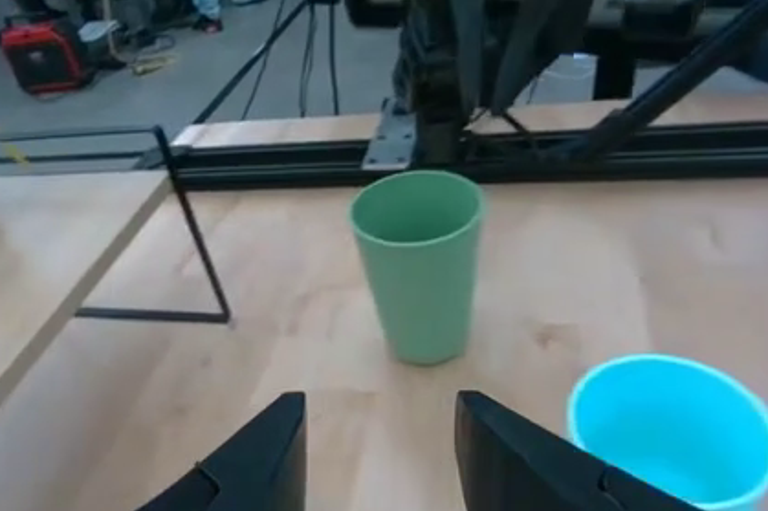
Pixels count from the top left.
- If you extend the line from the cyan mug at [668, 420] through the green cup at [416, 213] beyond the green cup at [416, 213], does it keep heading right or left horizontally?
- left
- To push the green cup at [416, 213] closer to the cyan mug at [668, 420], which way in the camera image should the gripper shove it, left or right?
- right
